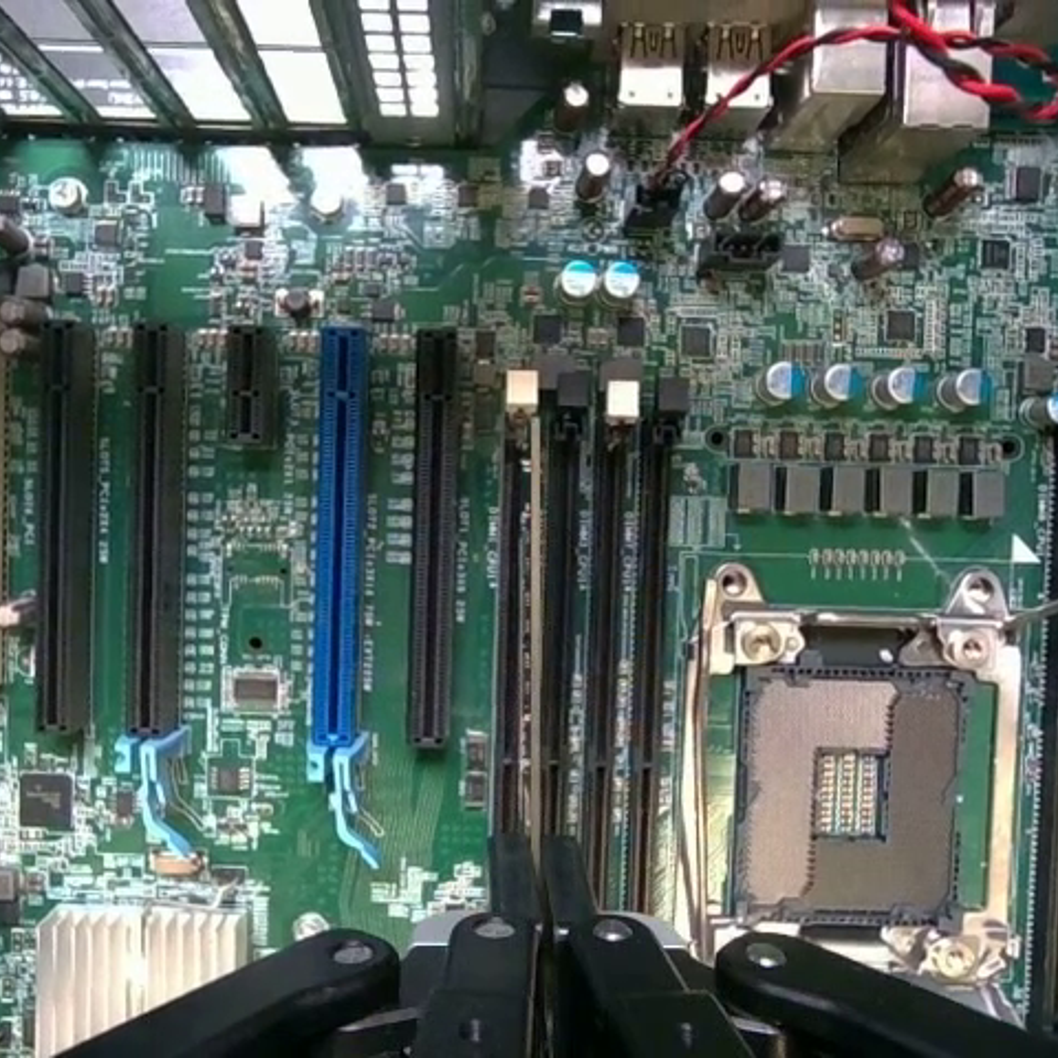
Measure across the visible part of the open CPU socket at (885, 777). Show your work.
Actual size ≈ 6.6 cm
Opposite edges: (731, 774), (1016, 780)
Size in pixels = √((1016 - 731)² + (780 - 774)²) = 285 px
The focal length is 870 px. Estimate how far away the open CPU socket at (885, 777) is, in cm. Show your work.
Depth = focal length · actual size / size in pixels = 870 · 6.6 / 285 = 20.1 cm
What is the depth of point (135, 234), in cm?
19.6
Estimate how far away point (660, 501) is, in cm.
19.5
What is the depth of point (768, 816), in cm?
19.7
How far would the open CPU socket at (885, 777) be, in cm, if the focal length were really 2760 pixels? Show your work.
Depth = focal length · actual size / size in pixels = 2760 · 6.6 / 285 = 63.9 cm
